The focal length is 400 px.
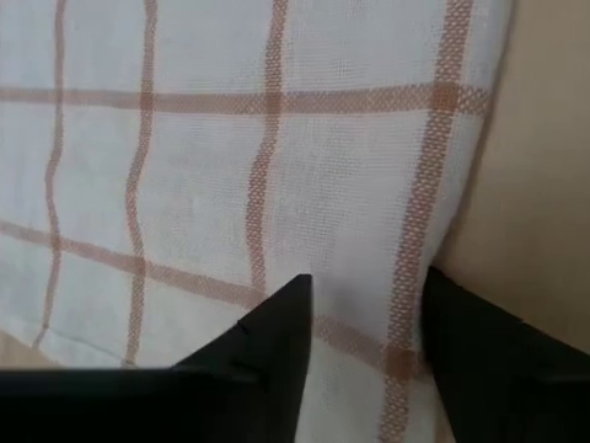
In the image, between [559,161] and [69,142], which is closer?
[559,161]

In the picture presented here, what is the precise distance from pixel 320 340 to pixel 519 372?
0.195 ft

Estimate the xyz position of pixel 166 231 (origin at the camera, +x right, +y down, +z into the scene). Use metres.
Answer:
(-0.043, 0.004, 0.140)

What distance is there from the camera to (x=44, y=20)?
181 mm

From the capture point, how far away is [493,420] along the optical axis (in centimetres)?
6.5

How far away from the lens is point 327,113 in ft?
0.355

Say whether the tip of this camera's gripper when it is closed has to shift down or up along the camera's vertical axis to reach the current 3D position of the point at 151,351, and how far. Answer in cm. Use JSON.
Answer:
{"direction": "down", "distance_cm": 2.7}

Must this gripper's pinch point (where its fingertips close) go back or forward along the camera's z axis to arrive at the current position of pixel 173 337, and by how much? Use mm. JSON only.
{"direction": "forward", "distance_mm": 34}

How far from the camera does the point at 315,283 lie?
110 mm

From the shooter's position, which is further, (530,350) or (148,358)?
(148,358)

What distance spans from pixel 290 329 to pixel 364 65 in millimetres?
69

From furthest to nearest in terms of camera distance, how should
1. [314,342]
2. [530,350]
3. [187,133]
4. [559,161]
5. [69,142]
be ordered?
[69,142] → [187,133] → [314,342] → [559,161] → [530,350]

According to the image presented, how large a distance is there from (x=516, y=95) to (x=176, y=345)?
0.130 metres

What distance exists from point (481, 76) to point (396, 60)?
0.021 m

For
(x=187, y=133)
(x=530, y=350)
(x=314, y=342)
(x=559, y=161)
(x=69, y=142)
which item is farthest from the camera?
(x=69, y=142)

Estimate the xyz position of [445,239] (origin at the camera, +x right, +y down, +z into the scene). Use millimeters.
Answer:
(39, 5, 99)

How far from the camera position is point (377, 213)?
100 mm

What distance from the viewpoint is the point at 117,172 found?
0.502ft

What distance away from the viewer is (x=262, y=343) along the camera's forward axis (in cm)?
6.6

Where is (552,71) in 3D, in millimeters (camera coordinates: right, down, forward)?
(62, -36, 90)

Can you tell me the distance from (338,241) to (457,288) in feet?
0.106

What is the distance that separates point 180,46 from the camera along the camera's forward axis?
0.443 ft

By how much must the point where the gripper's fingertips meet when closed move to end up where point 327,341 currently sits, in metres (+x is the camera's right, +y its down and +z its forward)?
(-0.012, 0.013, 0.000)

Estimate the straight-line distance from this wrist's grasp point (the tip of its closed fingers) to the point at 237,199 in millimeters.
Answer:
49

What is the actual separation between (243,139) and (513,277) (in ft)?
0.278

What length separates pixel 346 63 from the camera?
10.5 centimetres

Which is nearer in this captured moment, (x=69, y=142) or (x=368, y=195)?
(x=368, y=195)
